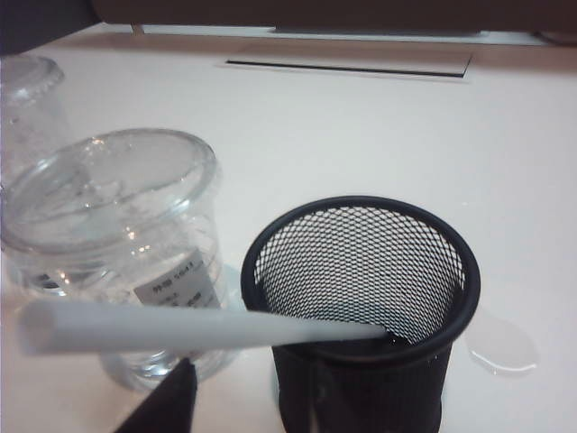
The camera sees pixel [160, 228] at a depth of 15.9 centimeters.
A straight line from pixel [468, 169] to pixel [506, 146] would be 5.6 centimeters long.
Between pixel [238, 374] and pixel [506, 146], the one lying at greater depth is pixel [506, 146].
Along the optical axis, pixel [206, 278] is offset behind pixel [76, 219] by 4.2 centimeters.
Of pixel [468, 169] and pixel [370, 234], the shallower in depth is pixel [370, 234].
